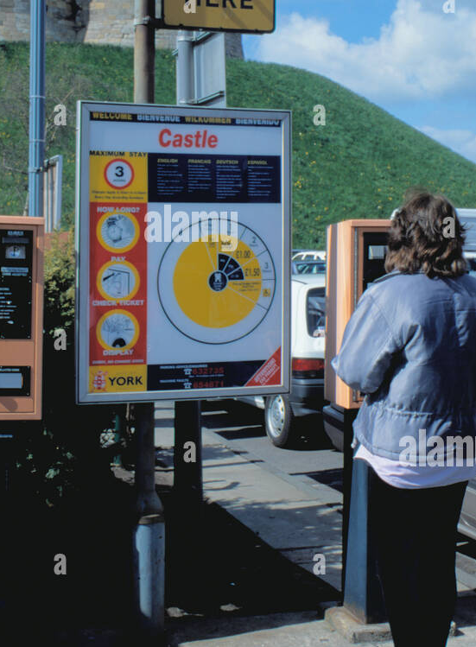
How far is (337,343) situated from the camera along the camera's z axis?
174 inches

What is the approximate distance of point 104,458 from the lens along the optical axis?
4810mm

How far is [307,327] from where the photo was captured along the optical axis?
28.8 feet

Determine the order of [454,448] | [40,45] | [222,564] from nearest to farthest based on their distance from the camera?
[454,448]
[222,564]
[40,45]

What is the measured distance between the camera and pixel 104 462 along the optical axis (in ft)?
15.8

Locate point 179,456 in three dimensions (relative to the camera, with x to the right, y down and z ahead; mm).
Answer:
(-366, 820, 5732)

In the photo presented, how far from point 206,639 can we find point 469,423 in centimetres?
164

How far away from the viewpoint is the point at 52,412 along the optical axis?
4564mm

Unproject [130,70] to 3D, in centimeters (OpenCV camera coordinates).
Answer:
(-565, -1337, 4762)

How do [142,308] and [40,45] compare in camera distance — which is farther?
[40,45]

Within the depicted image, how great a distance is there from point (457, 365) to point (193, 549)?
2446 millimetres

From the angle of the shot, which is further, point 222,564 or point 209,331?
point 222,564

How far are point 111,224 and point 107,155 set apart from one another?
11.8 inches

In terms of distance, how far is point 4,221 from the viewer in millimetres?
3972

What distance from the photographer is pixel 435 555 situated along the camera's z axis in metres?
3.47

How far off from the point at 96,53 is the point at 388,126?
57.3 feet

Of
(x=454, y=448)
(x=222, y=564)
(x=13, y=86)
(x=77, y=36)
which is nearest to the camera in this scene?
(x=454, y=448)

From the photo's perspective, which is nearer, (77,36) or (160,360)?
(160,360)

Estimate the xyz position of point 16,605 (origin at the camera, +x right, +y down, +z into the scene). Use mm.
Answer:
(-1052, 1338, 4400)

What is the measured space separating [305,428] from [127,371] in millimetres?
4704

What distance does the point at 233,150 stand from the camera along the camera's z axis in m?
4.22

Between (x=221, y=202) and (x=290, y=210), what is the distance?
33cm

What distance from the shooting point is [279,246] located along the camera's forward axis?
14.4 ft
